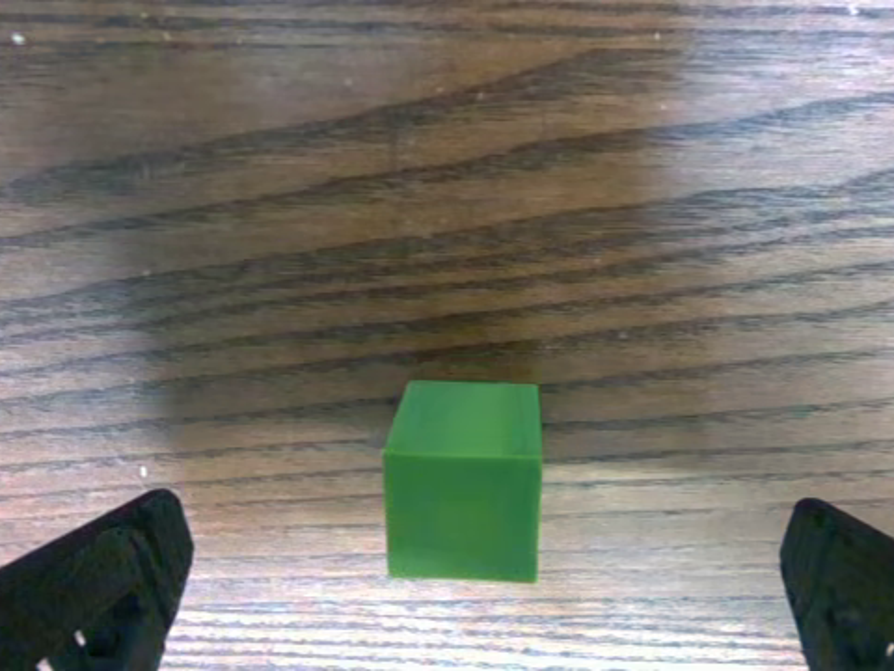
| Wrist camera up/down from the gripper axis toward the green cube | up |
